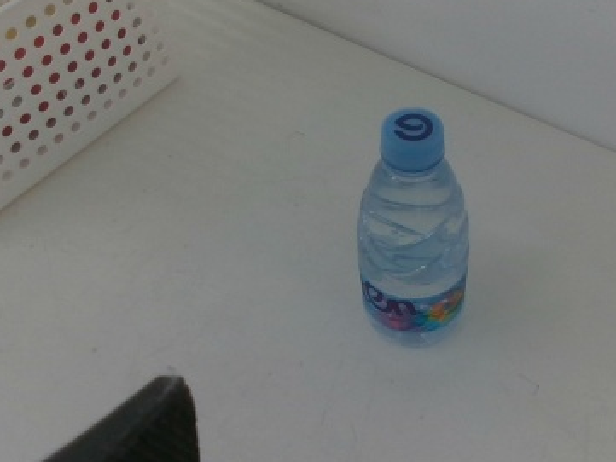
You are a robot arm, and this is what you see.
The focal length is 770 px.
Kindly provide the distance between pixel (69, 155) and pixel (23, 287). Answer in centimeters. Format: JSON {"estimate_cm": 11.8}
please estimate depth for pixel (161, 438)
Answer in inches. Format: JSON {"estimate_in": 4.1}
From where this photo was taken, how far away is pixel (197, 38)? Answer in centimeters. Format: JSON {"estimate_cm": 69.0}
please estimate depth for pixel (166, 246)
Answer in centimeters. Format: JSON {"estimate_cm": 54.9}
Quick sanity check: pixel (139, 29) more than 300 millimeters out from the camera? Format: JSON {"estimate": true}
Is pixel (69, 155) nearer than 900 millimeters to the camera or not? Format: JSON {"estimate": true}
